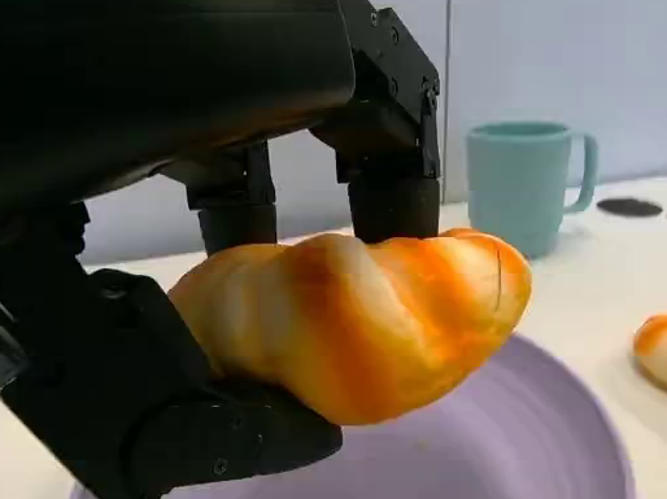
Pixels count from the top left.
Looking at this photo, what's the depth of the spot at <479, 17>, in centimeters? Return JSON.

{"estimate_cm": 44.0}

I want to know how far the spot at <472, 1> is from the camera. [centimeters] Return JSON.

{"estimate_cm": 43.3}

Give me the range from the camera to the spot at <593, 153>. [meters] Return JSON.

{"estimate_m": 0.373}

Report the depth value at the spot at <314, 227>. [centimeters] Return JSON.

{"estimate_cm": 49.7}

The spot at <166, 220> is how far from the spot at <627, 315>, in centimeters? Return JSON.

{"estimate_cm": 37.1}

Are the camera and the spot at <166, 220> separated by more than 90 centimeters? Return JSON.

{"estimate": false}

